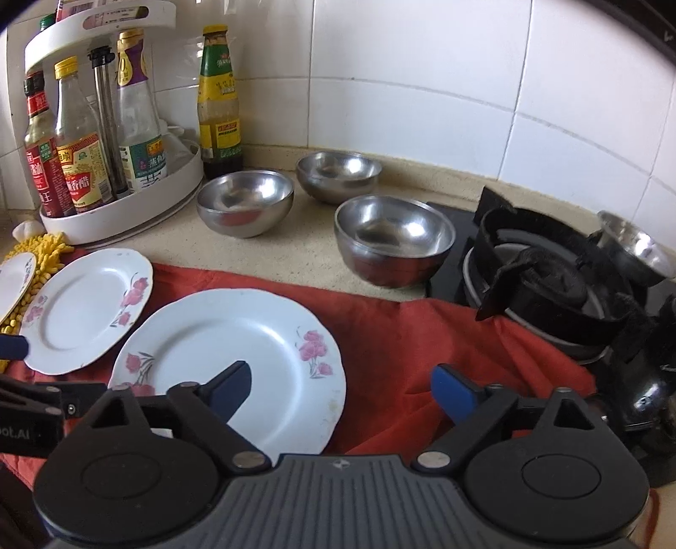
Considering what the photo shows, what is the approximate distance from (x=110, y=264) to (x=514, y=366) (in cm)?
41.4

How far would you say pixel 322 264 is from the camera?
325 millimetres

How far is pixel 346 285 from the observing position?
305 mm

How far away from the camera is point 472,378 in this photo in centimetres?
20.6

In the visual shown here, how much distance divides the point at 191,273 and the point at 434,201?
0.361m

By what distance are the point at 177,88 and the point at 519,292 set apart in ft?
2.072

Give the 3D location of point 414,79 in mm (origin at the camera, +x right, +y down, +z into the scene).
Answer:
(112, -321, 383)

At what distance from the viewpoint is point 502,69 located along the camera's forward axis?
1.096 feet

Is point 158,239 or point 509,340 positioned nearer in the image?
point 509,340

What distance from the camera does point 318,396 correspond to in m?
0.197

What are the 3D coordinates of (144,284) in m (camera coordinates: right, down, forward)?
(-0.188, -0.009, 0.262)

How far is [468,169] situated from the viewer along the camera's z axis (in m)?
0.459

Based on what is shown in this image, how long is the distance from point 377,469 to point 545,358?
0.754ft

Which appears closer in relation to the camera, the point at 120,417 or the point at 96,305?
the point at 120,417

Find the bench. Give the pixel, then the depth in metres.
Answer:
(313, 245), 0.350 metres

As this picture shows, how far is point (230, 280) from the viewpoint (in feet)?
0.946

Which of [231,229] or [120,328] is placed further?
[231,229]

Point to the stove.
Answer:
(549,287)

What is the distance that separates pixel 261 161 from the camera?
0.508m
